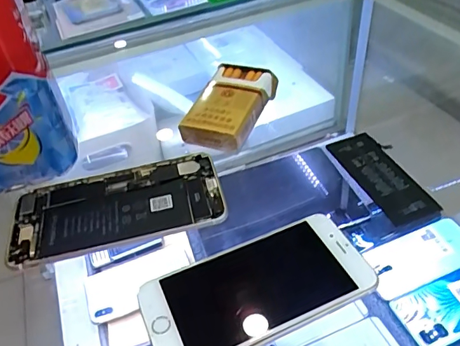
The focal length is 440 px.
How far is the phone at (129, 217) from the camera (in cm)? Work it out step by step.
Edge pixels: (11, 232), (221, 186)
Physical size across the view ≈ 16.2 cm
Apparent size = √((221 − 11)² + (232 − 186)²) = 215 px
Depth = focal length × physical size / apparent size = 440 × 16.2 / 215 = 33.2 cm
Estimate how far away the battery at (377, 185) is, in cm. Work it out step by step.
Edge pixels: (347, 138), (419, 219)
Physical size across the view ≈ 8.3 cm
Apparent size = √((419 − 347)² + (219 − 138)²) = 108 px
Depth = focal length × physical size / apparent size = 440 × 8.3 / 108 = 33.8 cm
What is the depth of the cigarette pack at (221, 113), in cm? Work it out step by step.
Edge pixels: (255, 67), (202, 146)
Physical size across the view ≈ 8.6 cm
Apparent size = √((255 − 202)² + (146 − 67)²) = 95 px
Depth = focal length × physical size / apparent size = 440 × 8.6 / 95 = 39.8 cm
